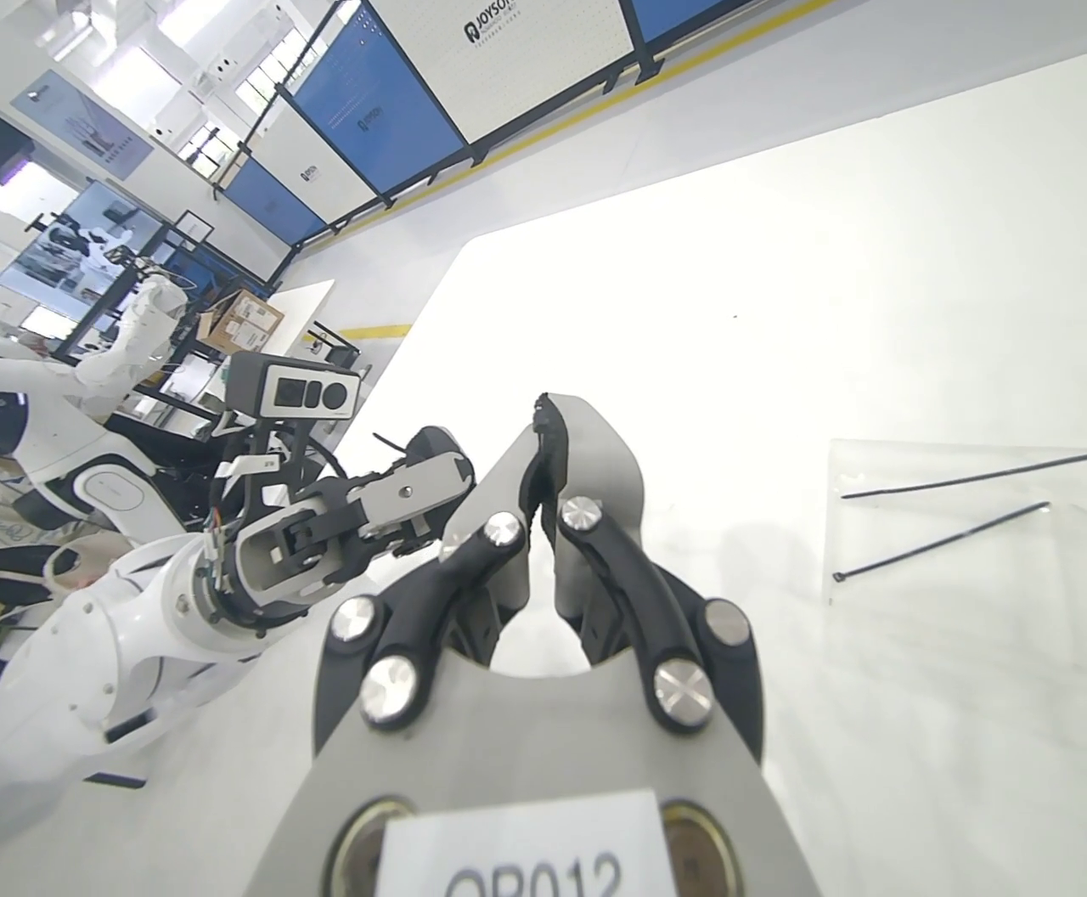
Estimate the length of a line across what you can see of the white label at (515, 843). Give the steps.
Real size ≈ 3.3 cm
Edges: (383, 843), (665, 843)
Size in the image = 665 − 383 = 282 px
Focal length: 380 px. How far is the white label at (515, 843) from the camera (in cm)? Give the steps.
Distance from the camera = focal length × real size / size in the image = 380 × 3.3 / 282 = 4.4 cm
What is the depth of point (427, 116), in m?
2.44
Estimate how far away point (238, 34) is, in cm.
336.9
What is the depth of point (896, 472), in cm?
22.8
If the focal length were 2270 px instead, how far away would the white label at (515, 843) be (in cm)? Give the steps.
Distance from the camera = focal length × real size / size in the image = 2270 × 3.3 / 282 = 26.6 cm
